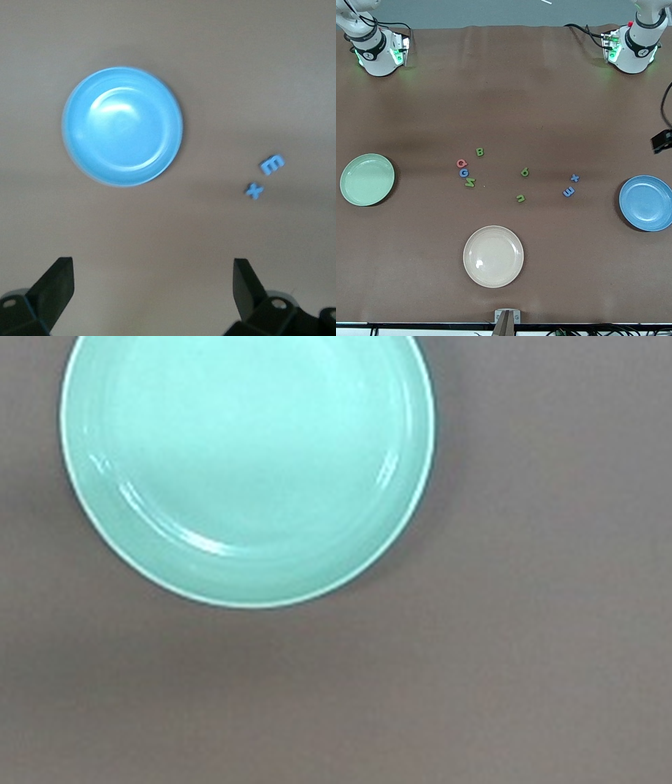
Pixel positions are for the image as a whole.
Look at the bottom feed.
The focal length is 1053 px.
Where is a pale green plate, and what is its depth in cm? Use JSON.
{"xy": [248, 423], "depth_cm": 57.5}
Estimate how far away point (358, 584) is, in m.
0.595
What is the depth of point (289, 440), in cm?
57.5
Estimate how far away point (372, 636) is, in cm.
60.1
